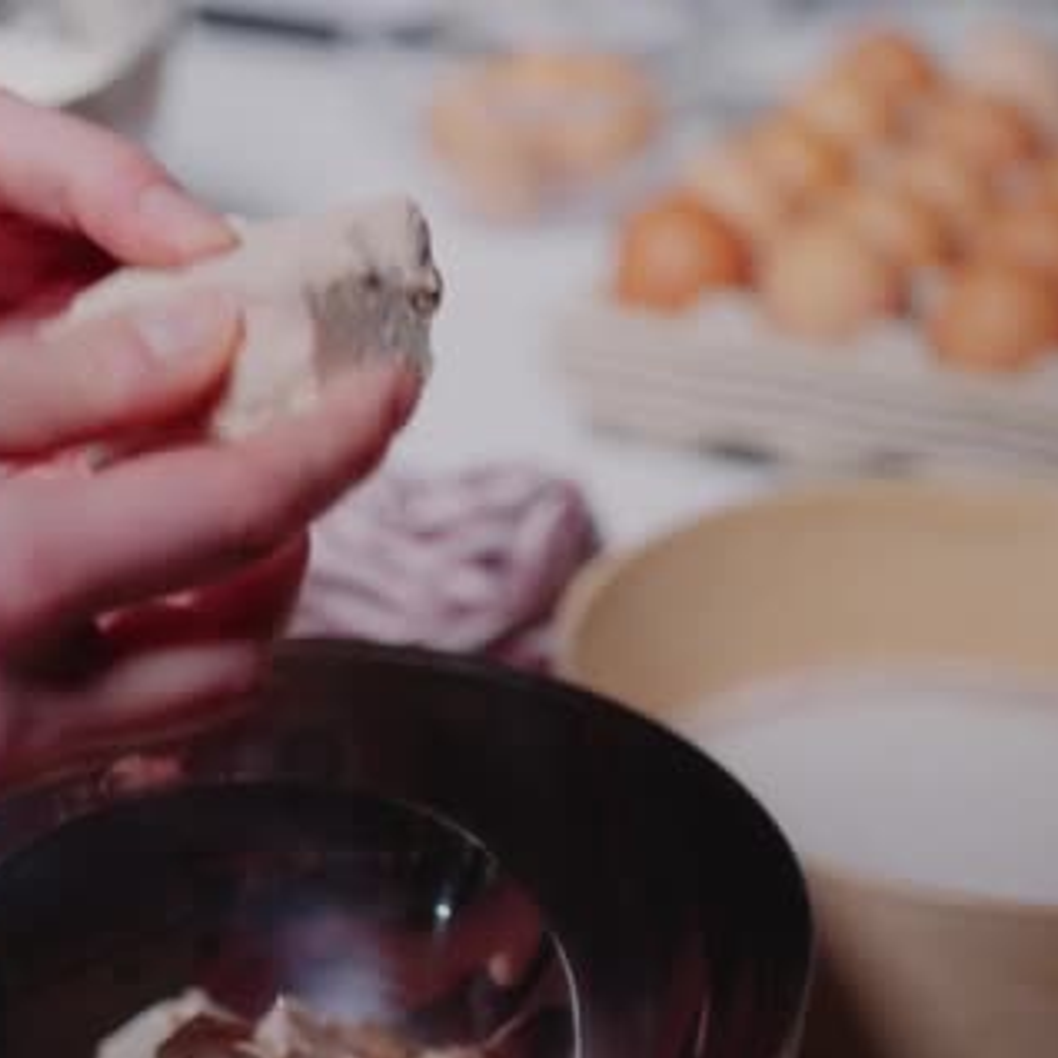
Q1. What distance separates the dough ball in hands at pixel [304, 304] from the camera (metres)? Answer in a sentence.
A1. The dough ball in hands at pixel [304, 304] lies at roughly 0.687 metres from the camera.

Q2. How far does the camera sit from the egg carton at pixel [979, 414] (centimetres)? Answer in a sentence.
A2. From where the picture was taken, the egg carton at pixel [979, 414] is about 110.2 centimetres away.

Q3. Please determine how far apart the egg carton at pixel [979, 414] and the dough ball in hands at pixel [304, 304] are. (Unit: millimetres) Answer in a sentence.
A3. The Euclidean distance from the egg carton at pixel [979, 414] to the dough ball in hands at pixel [304, 304] measures 464 millimetres.

